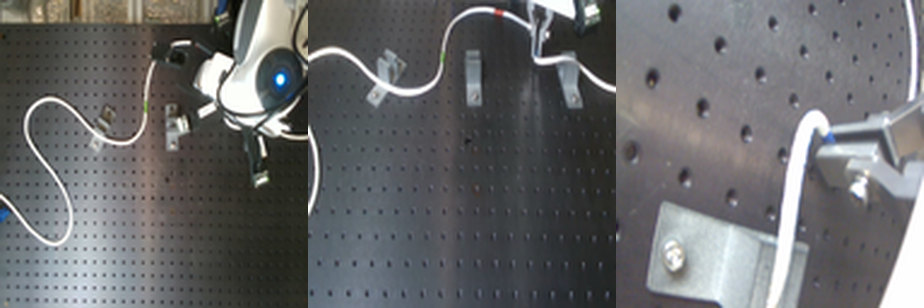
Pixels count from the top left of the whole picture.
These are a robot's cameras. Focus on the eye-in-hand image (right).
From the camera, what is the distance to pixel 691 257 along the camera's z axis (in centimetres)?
10.6

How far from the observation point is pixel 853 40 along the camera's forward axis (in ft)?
0.596

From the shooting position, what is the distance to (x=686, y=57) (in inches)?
4.21

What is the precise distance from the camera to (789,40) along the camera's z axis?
0.143 m

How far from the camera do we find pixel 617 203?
0.090m

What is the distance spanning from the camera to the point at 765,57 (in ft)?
0.435

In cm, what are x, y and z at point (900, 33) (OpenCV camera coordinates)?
(13.6, -9.5, 23.6)

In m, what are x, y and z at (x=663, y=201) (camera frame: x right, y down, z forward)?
(-0.044, 0.015, 0.102)

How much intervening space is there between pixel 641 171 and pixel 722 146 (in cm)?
3.8

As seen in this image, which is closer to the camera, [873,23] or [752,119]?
[752,119]

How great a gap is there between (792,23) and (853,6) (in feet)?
0.235

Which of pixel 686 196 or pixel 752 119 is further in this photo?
pixel 752 119

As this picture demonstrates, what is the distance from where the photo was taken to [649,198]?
9.8 cm

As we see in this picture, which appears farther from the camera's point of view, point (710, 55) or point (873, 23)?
point (873, 23)

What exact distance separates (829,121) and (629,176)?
119mm

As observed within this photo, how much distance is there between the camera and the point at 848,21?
0.585ft

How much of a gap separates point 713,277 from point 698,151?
44mm
